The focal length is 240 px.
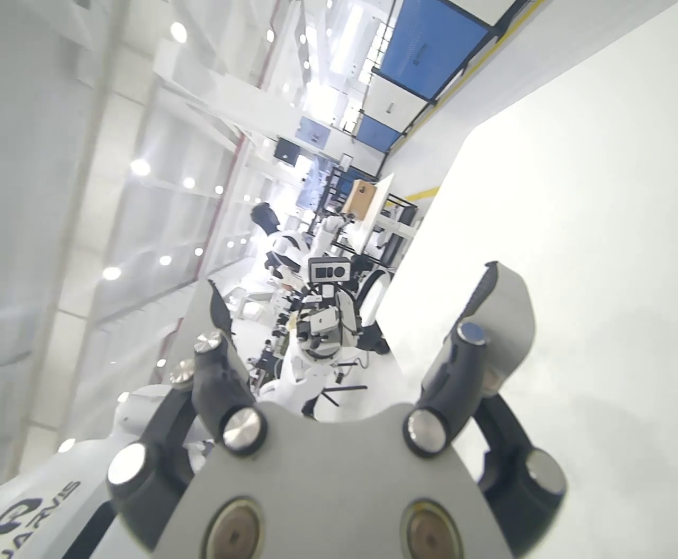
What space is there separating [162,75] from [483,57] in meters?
3.688

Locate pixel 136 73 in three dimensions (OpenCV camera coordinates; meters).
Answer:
(-2.511, -2.182, 2.716)

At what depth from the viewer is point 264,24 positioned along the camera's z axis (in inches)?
158.37

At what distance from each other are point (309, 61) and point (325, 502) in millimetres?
6629

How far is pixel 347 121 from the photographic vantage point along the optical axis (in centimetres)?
526.1

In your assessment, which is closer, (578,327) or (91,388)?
(578,327)

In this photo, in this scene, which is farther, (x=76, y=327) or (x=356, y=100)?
(x=356, y=100)

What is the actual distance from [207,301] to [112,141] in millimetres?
4143

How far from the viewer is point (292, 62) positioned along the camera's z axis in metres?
4.742

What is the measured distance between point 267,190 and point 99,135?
2.806 meters

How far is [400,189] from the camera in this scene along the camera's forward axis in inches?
143.66

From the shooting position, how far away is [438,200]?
2.143ft

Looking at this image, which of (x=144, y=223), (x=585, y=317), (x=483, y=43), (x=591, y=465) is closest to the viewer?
(x=591, y=465)

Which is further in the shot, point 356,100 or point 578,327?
point 356,100

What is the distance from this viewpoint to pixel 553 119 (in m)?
0.362

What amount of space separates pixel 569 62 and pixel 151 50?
4.036 metres

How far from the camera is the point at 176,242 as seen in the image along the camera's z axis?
4403mm

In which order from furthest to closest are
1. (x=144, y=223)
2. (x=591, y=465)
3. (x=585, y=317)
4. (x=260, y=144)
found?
(x=260, y=144) → (x=144, y=223) → (x=585, y=317) → (x=591, y=465)

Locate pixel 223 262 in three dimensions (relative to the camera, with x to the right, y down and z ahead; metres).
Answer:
(-2.997, -0.001, 5.390)

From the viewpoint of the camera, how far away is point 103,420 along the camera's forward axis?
3881 millimetres

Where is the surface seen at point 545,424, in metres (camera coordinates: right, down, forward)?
(0.181, 0.153, 0.223)

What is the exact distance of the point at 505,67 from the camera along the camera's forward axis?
2.015 meters

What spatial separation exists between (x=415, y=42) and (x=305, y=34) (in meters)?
3.293
